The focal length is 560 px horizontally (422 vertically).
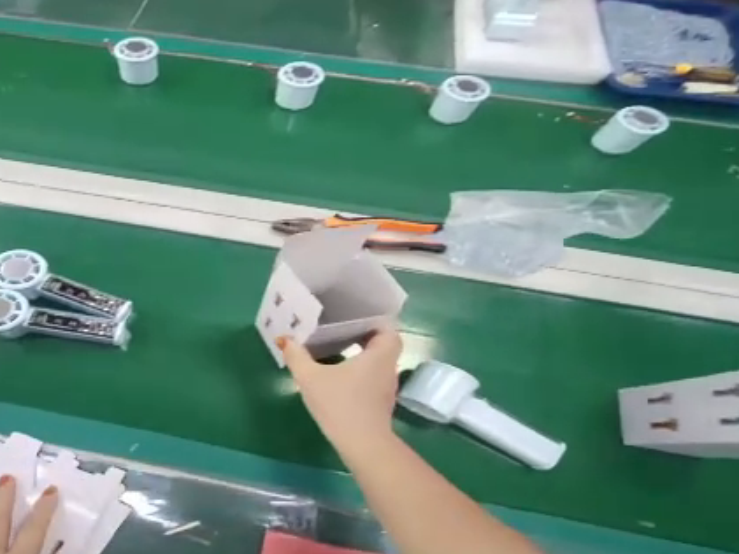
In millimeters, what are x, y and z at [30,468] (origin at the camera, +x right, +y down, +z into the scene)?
(-310, 242, 453)

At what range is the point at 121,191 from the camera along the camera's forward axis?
0.63m

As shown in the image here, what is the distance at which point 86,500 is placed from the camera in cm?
45.7

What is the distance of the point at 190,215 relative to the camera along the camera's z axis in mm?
618

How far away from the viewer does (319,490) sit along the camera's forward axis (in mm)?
535

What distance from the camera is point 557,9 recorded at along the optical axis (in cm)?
96.9

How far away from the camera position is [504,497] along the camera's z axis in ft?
2.01

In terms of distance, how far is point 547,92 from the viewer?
0.90m

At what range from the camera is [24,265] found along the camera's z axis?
1.658 feet

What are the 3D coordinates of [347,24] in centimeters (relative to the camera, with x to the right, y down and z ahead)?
(-4.9, -64.7, 111.8)

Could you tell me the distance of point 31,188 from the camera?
0.59 metres

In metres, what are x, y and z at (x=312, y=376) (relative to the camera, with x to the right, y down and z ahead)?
(-0.049, 0.112, 0.479)
